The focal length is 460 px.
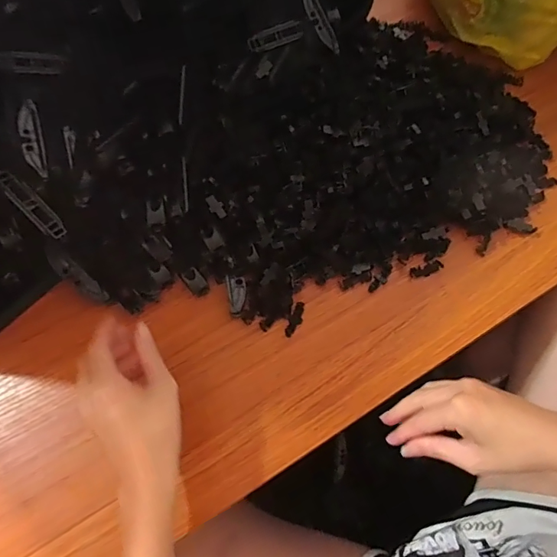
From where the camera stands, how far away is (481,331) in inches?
17.13

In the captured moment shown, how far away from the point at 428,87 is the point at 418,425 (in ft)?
1.122

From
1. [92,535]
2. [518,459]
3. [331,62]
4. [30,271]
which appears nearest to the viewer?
[518,459]

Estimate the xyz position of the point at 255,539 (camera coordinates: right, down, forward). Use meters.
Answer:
(-0.022, 0.304, 0.575)

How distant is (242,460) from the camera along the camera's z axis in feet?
1.407

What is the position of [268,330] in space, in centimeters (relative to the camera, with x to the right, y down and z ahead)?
(-0.6, 4.8, 45.7)

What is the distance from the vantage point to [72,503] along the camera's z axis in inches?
16.84

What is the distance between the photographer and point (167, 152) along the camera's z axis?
482mm

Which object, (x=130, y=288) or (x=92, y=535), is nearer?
(x=92, y=535)

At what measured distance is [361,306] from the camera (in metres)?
0.458

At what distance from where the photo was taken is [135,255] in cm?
47.3

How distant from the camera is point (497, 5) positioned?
47.7cm

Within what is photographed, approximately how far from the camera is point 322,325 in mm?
453

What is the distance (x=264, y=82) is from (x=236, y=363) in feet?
1.018

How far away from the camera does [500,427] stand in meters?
0.321

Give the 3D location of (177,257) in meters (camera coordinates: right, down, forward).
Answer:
(-0.096, -0.023, 0.473)

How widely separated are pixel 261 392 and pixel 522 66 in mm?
493

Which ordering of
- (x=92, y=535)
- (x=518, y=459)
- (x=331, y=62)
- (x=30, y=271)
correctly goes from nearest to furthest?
(x=518, y=459), (x=92, y=535), (x=30, y=271), (x=331, y=62)

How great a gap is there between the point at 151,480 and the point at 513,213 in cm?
41.5

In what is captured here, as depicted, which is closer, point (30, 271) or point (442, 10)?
point (30, 271)

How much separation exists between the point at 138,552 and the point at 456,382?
25.6cm

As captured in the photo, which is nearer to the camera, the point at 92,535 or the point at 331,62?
the point at 92,535

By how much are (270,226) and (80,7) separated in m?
0.339
